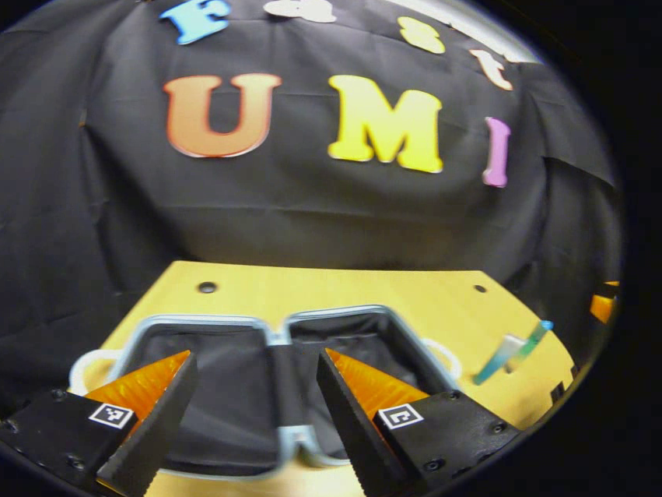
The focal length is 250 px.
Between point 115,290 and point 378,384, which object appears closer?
point 378,384

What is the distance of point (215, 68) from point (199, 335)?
705 millimetres

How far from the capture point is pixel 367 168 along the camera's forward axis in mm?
606

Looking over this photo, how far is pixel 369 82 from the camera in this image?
524 millimetres

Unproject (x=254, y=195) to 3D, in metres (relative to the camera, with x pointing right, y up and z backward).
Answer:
(-0.184, 0.152, -0.576)

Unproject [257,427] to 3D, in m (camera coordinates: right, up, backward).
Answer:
(-0.059, -0.212, -0.186)

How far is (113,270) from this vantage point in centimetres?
50.2

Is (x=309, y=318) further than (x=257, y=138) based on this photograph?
No

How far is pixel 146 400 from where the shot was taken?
62mm

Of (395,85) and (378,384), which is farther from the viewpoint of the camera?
(395,85)

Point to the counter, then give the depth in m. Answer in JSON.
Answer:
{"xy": [343, 291], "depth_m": 0.583}

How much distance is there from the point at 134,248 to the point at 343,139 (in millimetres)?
674

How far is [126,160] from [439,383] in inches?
32.90

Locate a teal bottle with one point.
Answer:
(534,338)

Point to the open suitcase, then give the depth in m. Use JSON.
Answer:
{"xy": [234, 389], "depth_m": 0.230}

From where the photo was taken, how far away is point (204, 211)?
0.556m

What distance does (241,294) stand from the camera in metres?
0.491

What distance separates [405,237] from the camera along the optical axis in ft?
2.316

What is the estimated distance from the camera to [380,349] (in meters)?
0.389

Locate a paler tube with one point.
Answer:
[499,356]

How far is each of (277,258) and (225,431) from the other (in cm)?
51.8
